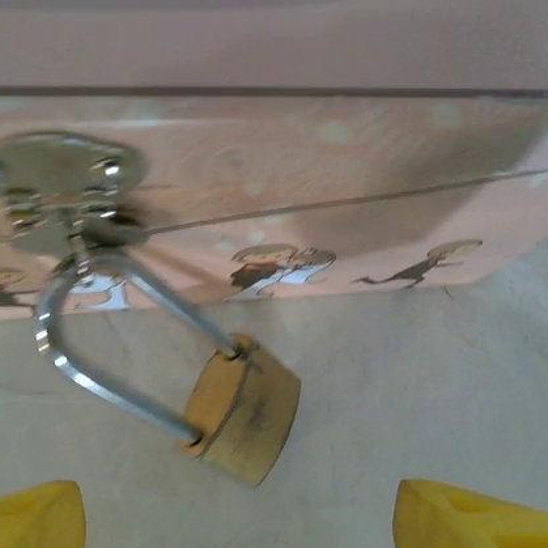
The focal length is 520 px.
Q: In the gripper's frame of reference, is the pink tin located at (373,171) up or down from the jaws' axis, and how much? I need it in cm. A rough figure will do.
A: Go 6 cm up.
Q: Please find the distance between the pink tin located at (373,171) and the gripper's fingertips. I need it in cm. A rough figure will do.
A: Around 6 cm, I'd say.
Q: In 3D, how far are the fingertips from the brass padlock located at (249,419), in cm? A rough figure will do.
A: Approximately 3 cm.
